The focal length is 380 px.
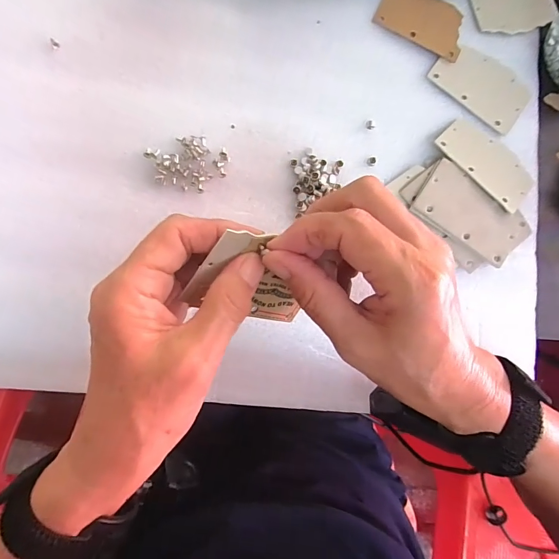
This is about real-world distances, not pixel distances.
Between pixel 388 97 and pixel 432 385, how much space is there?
0.801ft

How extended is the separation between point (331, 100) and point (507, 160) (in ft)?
0.52

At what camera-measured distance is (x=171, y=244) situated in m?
0.18

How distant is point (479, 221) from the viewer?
11.81 inches

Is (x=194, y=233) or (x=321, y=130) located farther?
(x=321, y=130)

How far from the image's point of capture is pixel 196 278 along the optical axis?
0.20m

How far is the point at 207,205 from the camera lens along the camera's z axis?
0.29 m

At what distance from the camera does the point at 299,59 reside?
31.6 cm

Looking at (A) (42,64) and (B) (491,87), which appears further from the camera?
(B) (491,87)

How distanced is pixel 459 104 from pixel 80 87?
305 millimetres

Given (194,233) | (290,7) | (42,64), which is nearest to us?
(194,233)

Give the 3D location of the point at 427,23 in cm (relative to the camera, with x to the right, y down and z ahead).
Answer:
(12.9, -22.2, 33.1)

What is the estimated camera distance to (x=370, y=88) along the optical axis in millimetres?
319

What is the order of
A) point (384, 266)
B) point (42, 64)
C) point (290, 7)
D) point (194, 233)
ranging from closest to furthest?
point (384, 266), point (194, 233), point (42, 64), point (290, 7)

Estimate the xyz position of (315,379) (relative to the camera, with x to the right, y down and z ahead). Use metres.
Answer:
(0.027, 0.074, 0.279)

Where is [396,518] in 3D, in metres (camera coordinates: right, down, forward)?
(0.106, 0.217, 0.346)

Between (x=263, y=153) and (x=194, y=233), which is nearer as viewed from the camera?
(x=194, y=233)

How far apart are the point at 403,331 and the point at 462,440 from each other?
0.09m

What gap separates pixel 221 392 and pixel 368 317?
139mm

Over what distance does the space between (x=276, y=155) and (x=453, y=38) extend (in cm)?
19.3

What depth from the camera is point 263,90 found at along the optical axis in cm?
30.8

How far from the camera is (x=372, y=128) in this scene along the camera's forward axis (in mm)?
312

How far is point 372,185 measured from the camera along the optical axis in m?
0.18
